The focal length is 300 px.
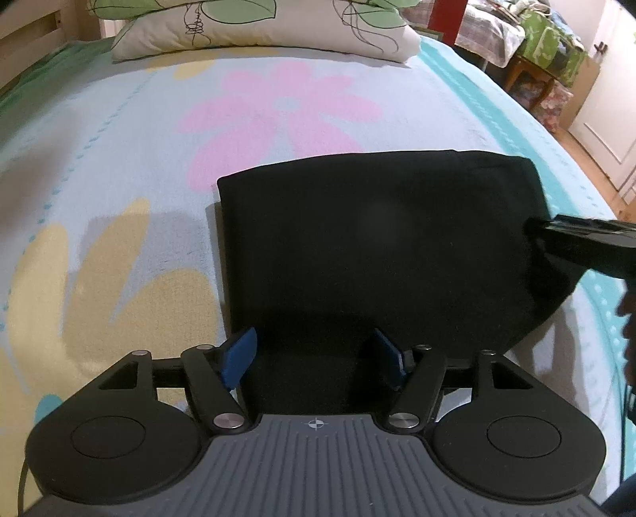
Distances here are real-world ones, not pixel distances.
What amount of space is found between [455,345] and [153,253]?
19.1 centimetres

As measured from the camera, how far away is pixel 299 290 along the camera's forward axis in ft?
0.504

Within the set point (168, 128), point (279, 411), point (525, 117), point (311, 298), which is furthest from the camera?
point (525, 117)

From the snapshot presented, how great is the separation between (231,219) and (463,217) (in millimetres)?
155

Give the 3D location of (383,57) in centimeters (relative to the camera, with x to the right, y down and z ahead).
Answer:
(13.1, -39.9, 45.8)

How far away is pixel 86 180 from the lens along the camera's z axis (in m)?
0.204

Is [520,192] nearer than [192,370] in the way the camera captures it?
No

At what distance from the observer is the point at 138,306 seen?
15.1 cm

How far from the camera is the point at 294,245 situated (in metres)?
0.165

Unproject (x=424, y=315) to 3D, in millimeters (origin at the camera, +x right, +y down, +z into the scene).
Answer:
(60, 28, 154)

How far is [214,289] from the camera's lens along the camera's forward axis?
0.163 metres

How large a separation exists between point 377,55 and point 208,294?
1.770 feet

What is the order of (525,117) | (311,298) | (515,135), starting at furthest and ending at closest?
(525,117), (515,135), (311,298)

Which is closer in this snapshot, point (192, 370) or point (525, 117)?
point (192, 370)

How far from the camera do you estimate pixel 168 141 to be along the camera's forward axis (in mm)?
242

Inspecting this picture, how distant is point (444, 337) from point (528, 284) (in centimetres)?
8.6

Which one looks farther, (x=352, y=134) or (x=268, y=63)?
(x=268, y=63)

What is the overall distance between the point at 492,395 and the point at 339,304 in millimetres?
97

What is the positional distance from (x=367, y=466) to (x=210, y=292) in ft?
0.447

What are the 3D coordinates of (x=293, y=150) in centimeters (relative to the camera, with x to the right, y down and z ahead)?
(-1.9, -9.9, 24.6)

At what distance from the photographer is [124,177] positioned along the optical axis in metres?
0.210

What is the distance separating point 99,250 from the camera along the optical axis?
0.547ft

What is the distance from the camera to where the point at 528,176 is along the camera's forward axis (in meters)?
0.223
